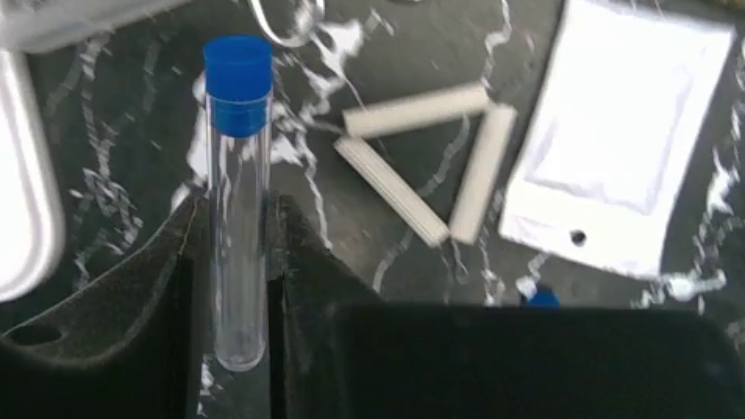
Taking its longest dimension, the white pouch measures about 9.7 cm.
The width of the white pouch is 5.8 cm.
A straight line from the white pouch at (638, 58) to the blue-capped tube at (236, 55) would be 19.0 cm long.
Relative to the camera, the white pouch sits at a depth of 25.0 cm.
